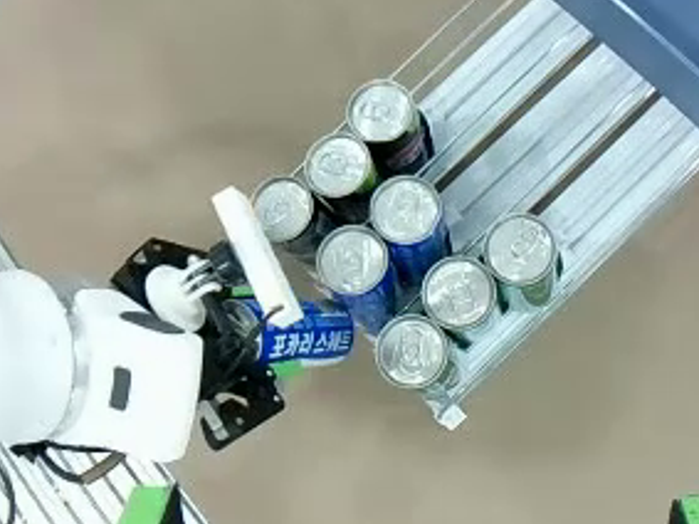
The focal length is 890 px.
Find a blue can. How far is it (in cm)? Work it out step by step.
Location: (403, 211)
Edges: (388, 242), (444, 215)
Span in pixels = sqrt((444 - 388)^2 + (242 - 215)^2) = 62 px
Physical span ≈ 4.4 cm
Depth = focal length * physical span / span in pixels = 890 * 4.4 / 62 = 63.2 cm
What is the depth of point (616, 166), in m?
0.754
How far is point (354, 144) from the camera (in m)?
0.668
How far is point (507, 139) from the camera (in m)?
0.775
